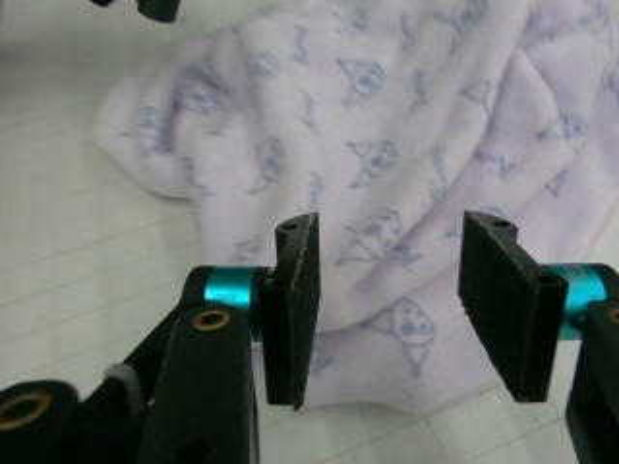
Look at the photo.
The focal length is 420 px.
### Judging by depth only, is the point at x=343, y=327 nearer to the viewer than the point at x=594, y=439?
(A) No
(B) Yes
(A) No

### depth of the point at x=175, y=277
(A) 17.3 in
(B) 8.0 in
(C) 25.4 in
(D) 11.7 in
(B) 8.0 in

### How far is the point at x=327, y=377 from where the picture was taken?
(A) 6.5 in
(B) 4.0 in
(A) 6.5 in

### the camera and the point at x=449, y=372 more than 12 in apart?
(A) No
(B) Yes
(A) No

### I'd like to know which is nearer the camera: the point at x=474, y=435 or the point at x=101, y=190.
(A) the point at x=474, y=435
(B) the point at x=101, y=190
(A) the point at x=474, y=435

